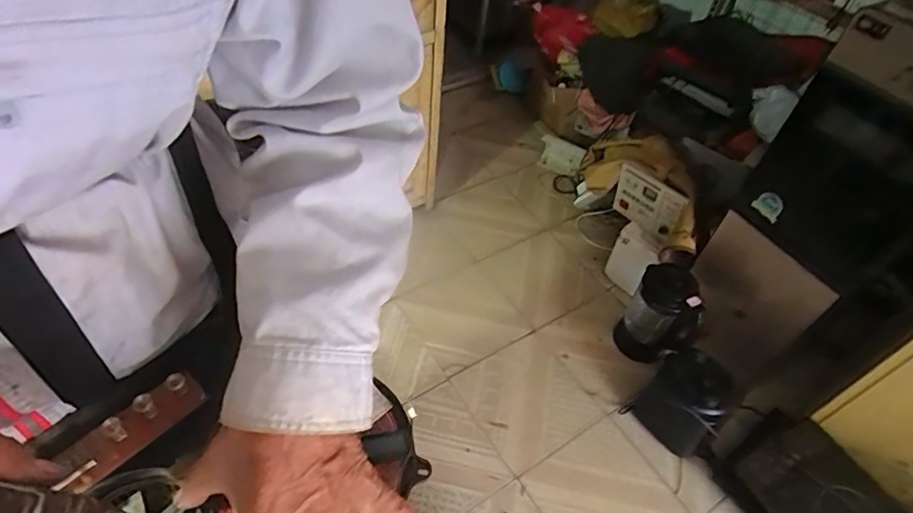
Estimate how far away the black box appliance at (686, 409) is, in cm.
123.2
